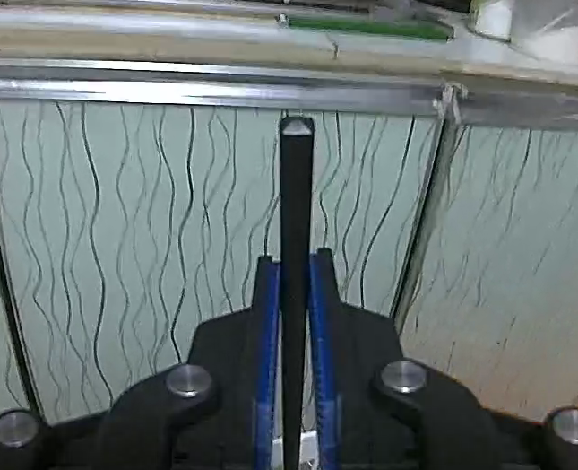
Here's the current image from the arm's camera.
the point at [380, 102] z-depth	508 millimetres
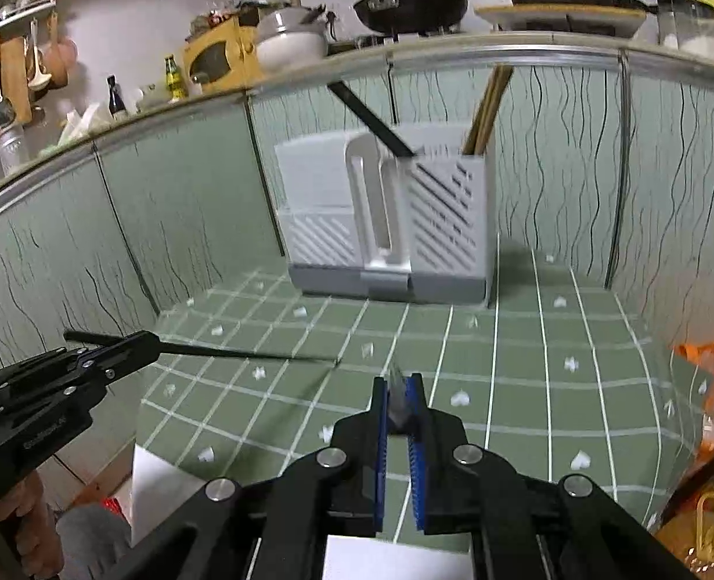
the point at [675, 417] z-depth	196 millimetres
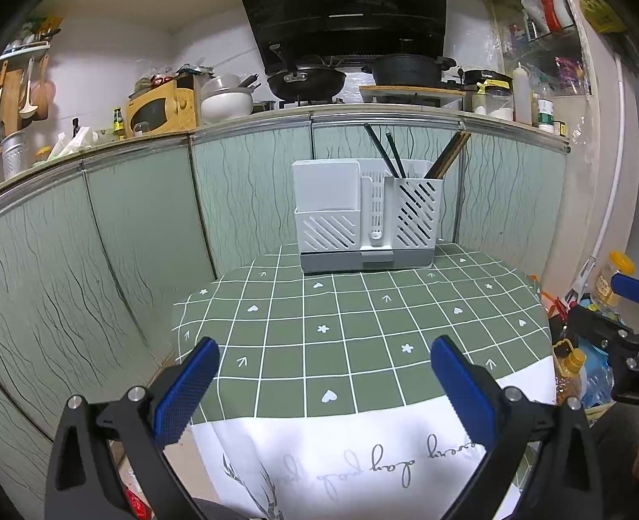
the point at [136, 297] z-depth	600 millimetres
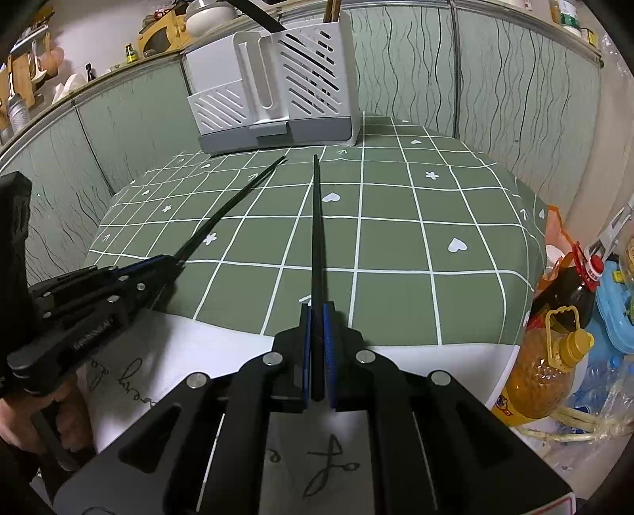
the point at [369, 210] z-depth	189 millimetres
